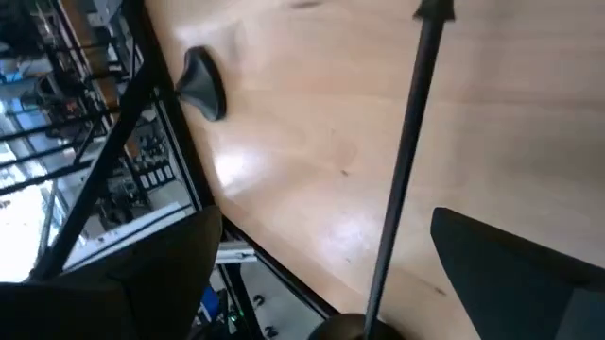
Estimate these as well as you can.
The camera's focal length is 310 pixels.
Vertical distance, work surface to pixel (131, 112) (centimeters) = 5.4
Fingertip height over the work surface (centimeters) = 4.9
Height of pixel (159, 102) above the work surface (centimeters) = 1.9
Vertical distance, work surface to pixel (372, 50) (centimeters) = 0.0
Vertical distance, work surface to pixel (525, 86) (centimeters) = 0.0
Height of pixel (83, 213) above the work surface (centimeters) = 14.8
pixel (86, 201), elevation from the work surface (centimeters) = 14.0
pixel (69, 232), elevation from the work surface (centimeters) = 16.9
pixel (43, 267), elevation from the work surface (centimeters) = 20.7
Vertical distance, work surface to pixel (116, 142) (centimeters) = 8.3
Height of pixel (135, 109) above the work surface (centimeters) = 4.8
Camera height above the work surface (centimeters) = 10.3
